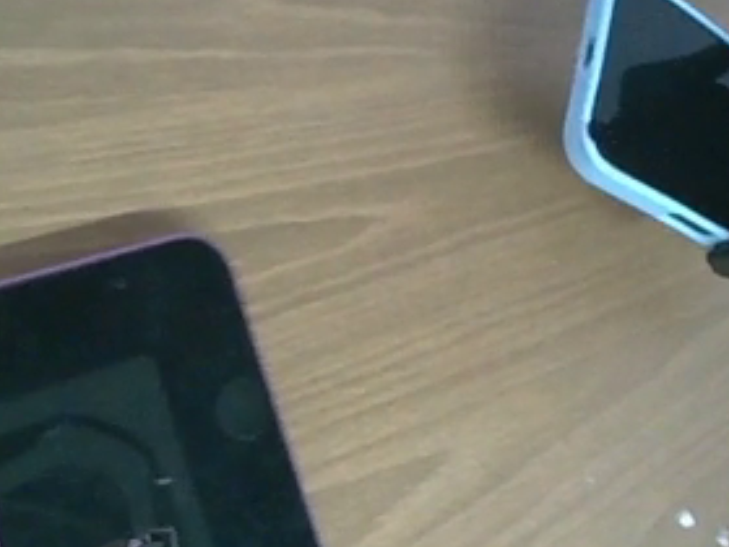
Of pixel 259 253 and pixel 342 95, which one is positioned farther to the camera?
pixel 342 95

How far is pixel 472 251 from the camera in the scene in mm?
317

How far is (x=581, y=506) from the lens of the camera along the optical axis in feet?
1.067

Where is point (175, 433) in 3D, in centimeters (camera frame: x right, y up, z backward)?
(-4.2, -3.6, -24.0)

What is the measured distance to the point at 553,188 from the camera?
0.344m

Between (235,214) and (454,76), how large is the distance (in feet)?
0.316

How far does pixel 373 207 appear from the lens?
298mm

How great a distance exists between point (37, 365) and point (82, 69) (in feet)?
0.243

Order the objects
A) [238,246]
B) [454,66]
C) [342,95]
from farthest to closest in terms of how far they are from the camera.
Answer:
[454,66]
[342,95]
[238,246]

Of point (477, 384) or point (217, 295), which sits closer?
point (217, 295)

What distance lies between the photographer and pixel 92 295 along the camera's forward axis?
0.769 ft

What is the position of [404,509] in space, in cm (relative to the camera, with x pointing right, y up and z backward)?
(1.2, -6.5, -28.5)

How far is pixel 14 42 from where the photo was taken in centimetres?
24.5

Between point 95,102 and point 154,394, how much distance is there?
7.2 centimetres

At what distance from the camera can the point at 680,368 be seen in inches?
14.44

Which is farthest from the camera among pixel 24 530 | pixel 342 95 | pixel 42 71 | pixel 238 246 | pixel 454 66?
pixel 454 66

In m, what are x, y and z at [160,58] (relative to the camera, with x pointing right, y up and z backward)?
(-0.051, 0.055, -0.266)

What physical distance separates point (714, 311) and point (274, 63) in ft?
0.667

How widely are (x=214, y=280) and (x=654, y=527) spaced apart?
184 millimetres

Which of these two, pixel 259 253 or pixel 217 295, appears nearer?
pixel 217 295

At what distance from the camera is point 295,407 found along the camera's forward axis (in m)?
0.271

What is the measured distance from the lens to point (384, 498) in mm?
281
